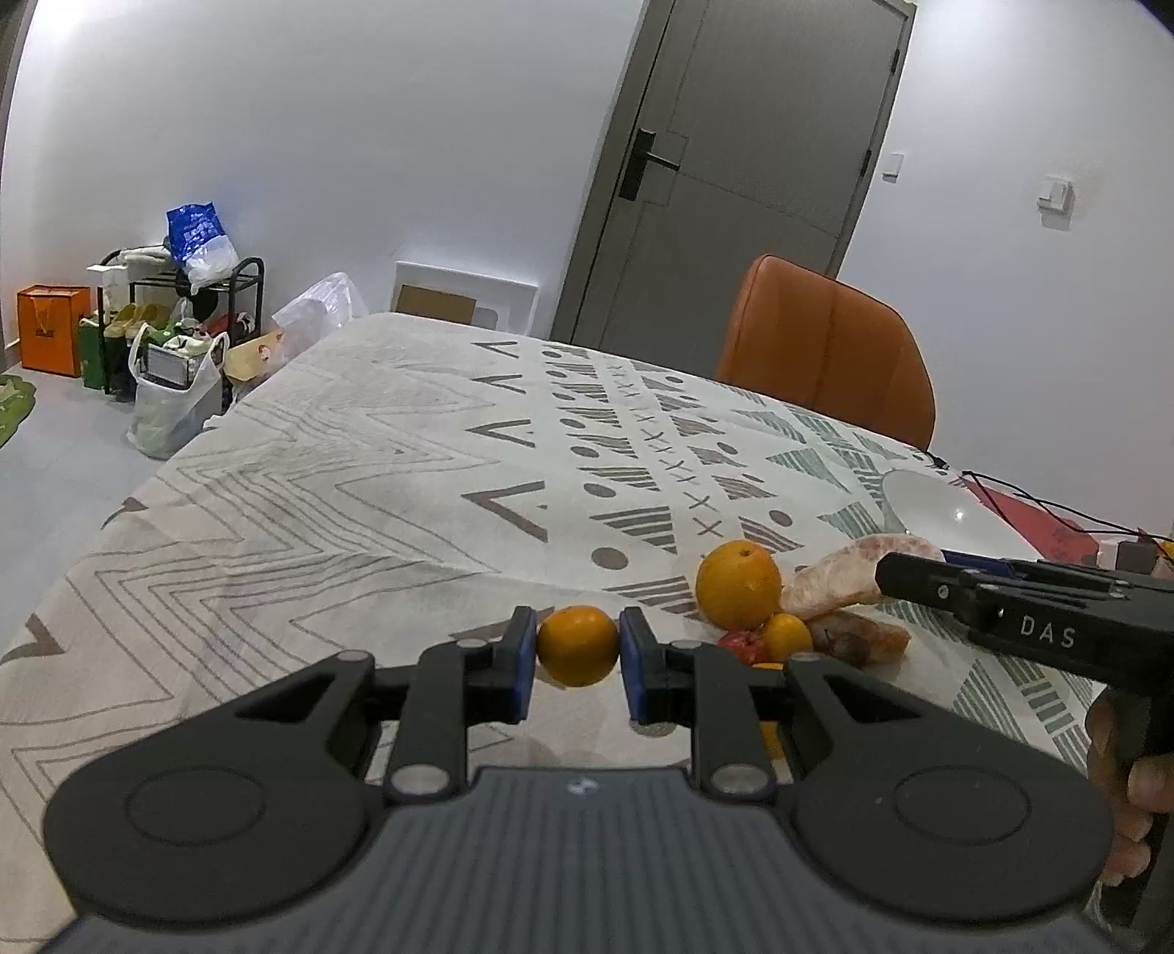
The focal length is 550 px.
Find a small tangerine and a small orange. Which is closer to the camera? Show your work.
Small tangerine: pixel (577, 630), depth ≈ 13.3 cm
Small orange: pixel (787, 635), depth ≈ 22.2 cm
Compare the depths: 13.3 < 22.2
Answer: small tangerine
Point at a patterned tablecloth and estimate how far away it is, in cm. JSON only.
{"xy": [382, 470], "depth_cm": 27.0}
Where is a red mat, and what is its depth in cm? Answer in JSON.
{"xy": [1028, 514], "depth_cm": 59.5}
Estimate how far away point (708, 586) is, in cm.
23.9
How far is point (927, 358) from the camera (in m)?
1.217
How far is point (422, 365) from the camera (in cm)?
40.5
